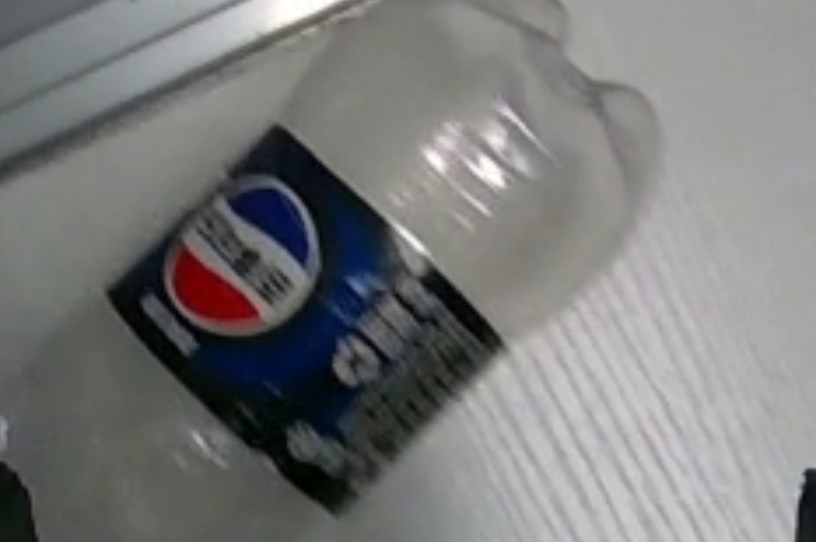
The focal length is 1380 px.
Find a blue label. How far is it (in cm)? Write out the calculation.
Pixel: (285, 298)
Edges: (196, 212), (417, 432)
Size in pixels = sqrt((417 - 196)^2 + (432 - 212)^2) = 312 px
Physical size ≈ 5.0 cm
Depth = focal length * physical size / size in pixels = 1380 * 5.0 / 312 = 22.1 cm
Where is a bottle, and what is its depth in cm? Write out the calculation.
Pixel: (450, 176)
Edges: (183, 219), (396, 446)
Size in pixels = sqrt((396 - 183)^2 + (446 - 219)^2) = 311 px
Physical size ≈ 5.0 cm
Depth = focal length * physical size / size in pixels = 1380 * 5.0 / 311 = 22.2 cm
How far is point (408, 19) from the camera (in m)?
0.226
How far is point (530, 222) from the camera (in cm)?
22.6
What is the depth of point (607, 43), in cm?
27.7
